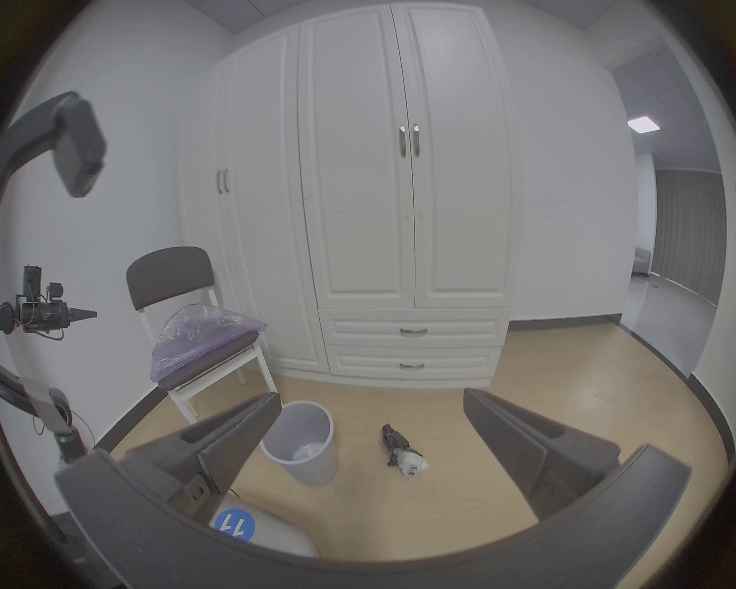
* **distance camera to the spot at pixel (281, 140):** 601 millimetres
* **the spot at pixel (499, 224)/the spot at pixel (198, 255) farther from lens:** The spot at pixel (198, 255)
* **3D distance between the spot at pixel (429, 385) and the spot at pixel (274, 371):** 856 millimetres
* **the spot at pixel (274, 371) vs the spot at pixel (443, 136) farther:** The spot at pixel (274, 371)
* **the spot at pixel (317, 151) or the spot at pixel (429, 385) nearer camera:** The spot at pixel (317, 151)
